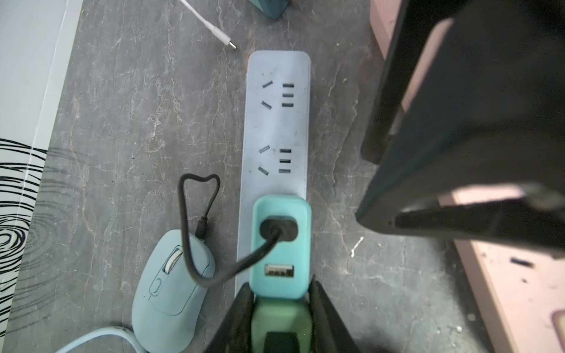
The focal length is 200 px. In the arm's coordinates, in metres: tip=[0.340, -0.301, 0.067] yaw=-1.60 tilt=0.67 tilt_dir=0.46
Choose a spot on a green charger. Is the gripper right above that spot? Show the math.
Green charger: at (280, 318)
Going straight down, the gripper lands at: (281, 289)
Error right in the picture ≈ 0.009 m
Error up in the picture ≈ 0.001 m
Picture right, in the arm's axes = (cos(yaw), sin(yaw)) = (cos(-1.60), sin(-1.60)) = (-0.029, -1.000)
Picture up, in the arm's axes = (-sin(yaw), cos(yaw)) = (1.000, -0.029)
Move = error right * picture right + error up * picture up = 0.009 * (-0.029, -1.000) + 0.001 * (1.000, -0.029) = (0.001, -0.009) m
Goal = tip + move = (0.340, -0.301) + (0.001, -0.009) = (0.341, -0.310) m
Distance to move = sqrt(0.001^2 + (-0.009)^2) = 0.009 m
Lined up (within 0.02 m)? 0.009 < 0.02, so yes
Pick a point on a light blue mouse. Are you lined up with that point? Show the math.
Light blue mouse: at (170, 293)
Going straight down, the gripper lands at: (281, 289)
Error right in the picture ≈ -0.104 m
Error up in the picture ≈ -0.028 m
Picture right, in the arm's axes = (cos(yaw), sin(yaw)) = (cos(-1.60), sin(-1.60)) = (-0.029, -1.000)
Picture up, in the arm's axes = (-sin(yaw), cos(yaw)) = (1.000, -0.029)
Move = error right * picture right + error up * picture up = -0.104 * (-0.029, -1.000) + (-0.028) * (1.000, -0.029) = (-0.025, 0.105) m
Goal = tip + move = (0.340, -0.301) + (-0.025, 0.105) = (0.315, -0.196) m
Distance to move = sqrt((-0.025)^2 + 0.105^2) = 0.108 m
Lined up (within 0.02 m)? 0.108 >= 0.02, so no
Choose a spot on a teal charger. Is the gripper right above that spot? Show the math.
Teal charger: at (279, 244)
Going straight down, the gripper lands at: (281, 289)
Error right in the picture ≈ 0.008 m
Error up in the picture ≈ 0.024 m
Picture right, in the arm's axes = (cos(yaw), sin(yaw)) = (cos(-1.60), sin(-1.60)) = (-0.029, -1.000)
Picture up, in the arm's axes = (-sin(yaw), cos(yaw)) = (1.000, -0.029)
Move = error right * picture right + error up * picture up = 0.008 * (-0.029, -1.000) + 0.024 * (1.000, -0.029) = (0.024, -0.009) m
Goal = tip + move = (0.340, -0.301) + (0.024, -0.009) = (0.364, -0.310) m
Distance to move = sqrt(0.024^2 + (-0.009)^2) = 0.026 m
Lined up (within 0.02 m)? 0.026 >= 0.02, so no
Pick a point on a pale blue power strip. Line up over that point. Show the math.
Pale blue power strip: at (276, 121)
Going straight down, the gripper lands at: (281, 289)
Error right in the picture ≈ -0.011 m
Error up in the picture ≈ 0.087 m
Picture right, in the arm's axes = (cos(yaw), sin(yaw)) = (cos(-1.60), sin(-1.60)) = (-0.029, -1.000)
Picture up, in the arm's axes = (-sin(yaw), cos(yaw)) = (1.000, -0.029)
Move = error right * picture right + error up * picture up = -0.011 * (-0.029, -1.000) + 0.087 * (1.000, -0.029) = (0.087, 0.008) m
Goal = tip + move = (0.340, -0.301) + (0.087, 0.008) = (0.427, -0.293) m
Distance to move = sqrt(0.087^2 + 0.008^2) = 0.087 m
Lined up to begin with (within 0.02 m)? 0.087 >= 0.02, so no
